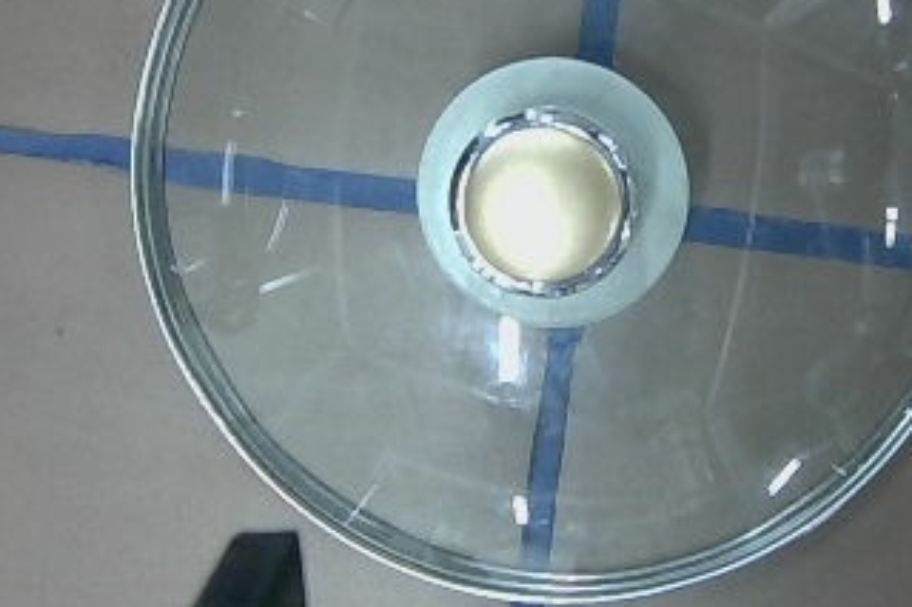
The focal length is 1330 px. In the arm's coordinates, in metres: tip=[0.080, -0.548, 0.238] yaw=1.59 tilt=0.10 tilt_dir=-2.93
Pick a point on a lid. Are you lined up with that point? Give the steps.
Lid: at (562, 123)
Going straight down, the gripper lands at: (675, 297)
Error right in the image ≈ -0.027 m
Error up in the image ≈ 0.051 m
Image right, in the arm's axes = (cos(yaw), sin(yaw)) = (cos(1.59), sin(1.59)) = (-0.019, 1.000)
Image up, in the arm's axes = (-sin(yaw), cos(yaw)) = (-1.000, -0.019)
Move = error right × image right + error up × image up = -0.027 × (-0.019, 1.000) + 0.051 × (-1.000, -0.019) = (-0.050, -0.028) m
Target = tip + move = (0.080, -0.548) + (-0.050, -0.028) = (0.030, -0.576) m
Distance to move = √((-0.050)² + (-0.028)²) = 0.057 m
Lined up (within 0.02 m)? 0.057 ≥ 0.02, so no
